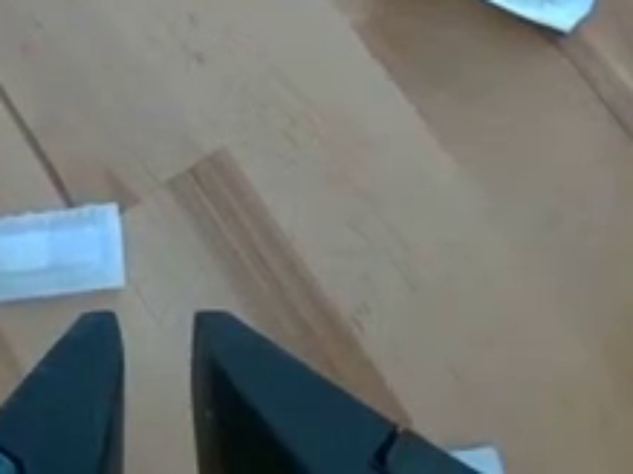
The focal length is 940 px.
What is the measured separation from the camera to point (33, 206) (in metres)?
0.244

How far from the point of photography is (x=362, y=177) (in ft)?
0.807

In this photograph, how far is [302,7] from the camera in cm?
25.1

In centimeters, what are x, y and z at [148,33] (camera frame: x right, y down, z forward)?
(-4.5, -5.5, 25.0)

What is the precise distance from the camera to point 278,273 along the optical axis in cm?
24.3

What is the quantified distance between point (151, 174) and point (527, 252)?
3.69 inches

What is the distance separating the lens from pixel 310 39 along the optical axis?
0.250 meters

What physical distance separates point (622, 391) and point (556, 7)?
0.093 meters

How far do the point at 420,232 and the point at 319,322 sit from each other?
0.033 metres

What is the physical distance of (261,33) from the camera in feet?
0.821

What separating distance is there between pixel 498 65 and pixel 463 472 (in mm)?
188

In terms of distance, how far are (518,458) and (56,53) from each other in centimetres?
15.4

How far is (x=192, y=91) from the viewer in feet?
0.814

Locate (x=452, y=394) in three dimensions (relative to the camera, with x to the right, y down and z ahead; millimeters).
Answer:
(31, 37, 240)

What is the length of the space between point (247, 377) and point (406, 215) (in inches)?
6.27

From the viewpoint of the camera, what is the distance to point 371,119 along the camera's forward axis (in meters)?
0.248

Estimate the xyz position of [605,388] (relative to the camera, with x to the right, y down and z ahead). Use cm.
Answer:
(6.4, 3.5, 24.1)

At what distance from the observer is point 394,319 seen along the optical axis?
24.2 cm
